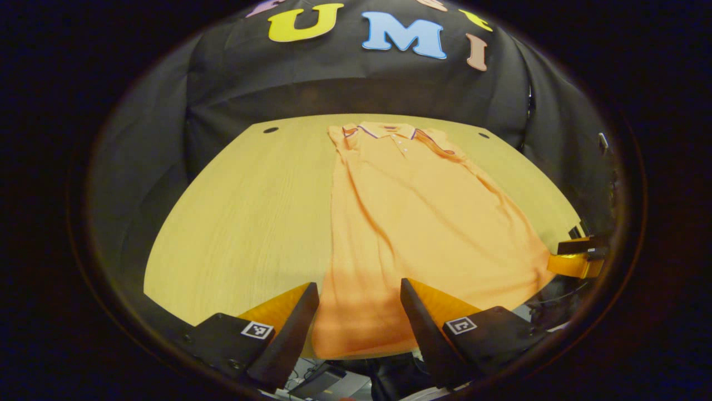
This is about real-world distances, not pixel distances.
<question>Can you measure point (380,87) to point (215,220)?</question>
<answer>The real-world distance between point (380,87) and point (215,220) is approximately 76.4 centimetres.</answer>
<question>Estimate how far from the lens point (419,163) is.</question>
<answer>Along the camera's viewing axis, point (419,163) is 36.0 centimetres out.</answer>
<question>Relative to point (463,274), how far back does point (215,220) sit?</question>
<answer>The additional distance from the camera to point (215,220), beyond point (463,274), is 6.2 centimetres.</answer>
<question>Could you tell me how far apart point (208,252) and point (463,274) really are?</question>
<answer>The actual distance between point (208,252) and point (463,274) is close to 35.9 centimetres.</answer>
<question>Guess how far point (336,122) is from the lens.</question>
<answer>The depth of point (336,122) is 58.8 centimetres.</answer>
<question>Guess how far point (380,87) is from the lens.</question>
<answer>Measured from the camera, point (380,87) is 58.3 centimetres away.</answer>
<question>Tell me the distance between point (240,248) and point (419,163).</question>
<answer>Measured point to point, point (240,248) and point (419,163) are 37.9 centimetres apart.</answer>
